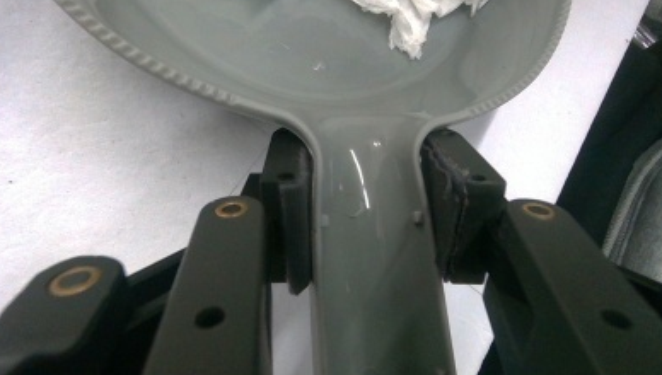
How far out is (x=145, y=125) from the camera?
0.11 metres

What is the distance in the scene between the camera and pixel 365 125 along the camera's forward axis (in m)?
0.11

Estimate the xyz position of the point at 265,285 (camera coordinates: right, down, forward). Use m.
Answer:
(-0.011, 0.017, 0.063)

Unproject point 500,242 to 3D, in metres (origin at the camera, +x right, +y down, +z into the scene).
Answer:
(0.035, 0.012, 0.076)

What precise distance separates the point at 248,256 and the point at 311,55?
77mm

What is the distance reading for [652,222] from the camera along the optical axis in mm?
216

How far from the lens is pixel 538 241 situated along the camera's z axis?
6.8cm

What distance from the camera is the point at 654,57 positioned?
0.32 metres

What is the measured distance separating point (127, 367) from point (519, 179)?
0.455 ft

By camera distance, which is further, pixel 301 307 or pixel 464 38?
pixel 464 38

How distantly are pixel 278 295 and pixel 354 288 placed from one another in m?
0.04

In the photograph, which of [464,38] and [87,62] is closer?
[87,62]

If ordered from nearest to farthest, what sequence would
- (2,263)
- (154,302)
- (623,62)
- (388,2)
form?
(154,302) < (2,263) < (388,2) < (623,62)

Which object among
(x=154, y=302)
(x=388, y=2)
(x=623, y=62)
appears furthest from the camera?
(x=623, y=62)

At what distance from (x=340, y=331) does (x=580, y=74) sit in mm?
158

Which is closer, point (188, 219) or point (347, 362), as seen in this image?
point (347, 362)

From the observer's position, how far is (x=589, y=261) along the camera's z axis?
0.208 feet

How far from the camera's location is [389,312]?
0.08m

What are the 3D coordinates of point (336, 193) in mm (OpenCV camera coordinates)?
(2, 1, 92)

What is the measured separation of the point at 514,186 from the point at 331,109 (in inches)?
3.16

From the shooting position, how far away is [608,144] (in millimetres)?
238

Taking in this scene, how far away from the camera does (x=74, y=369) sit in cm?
4.8
